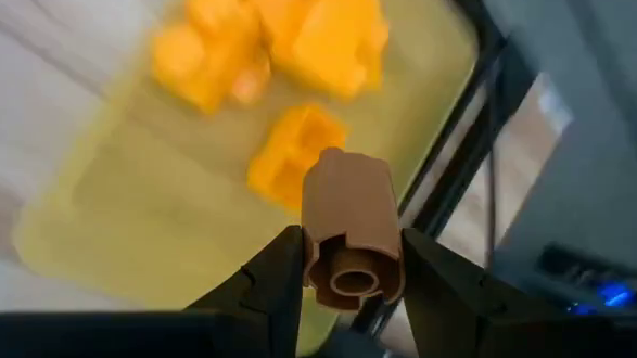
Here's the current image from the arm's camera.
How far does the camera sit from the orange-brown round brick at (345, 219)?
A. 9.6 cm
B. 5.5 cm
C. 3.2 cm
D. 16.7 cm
A
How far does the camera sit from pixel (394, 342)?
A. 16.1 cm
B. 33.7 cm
B
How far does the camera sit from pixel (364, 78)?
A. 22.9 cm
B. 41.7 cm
A
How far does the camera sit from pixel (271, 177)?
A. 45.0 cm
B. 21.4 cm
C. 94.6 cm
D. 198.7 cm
B
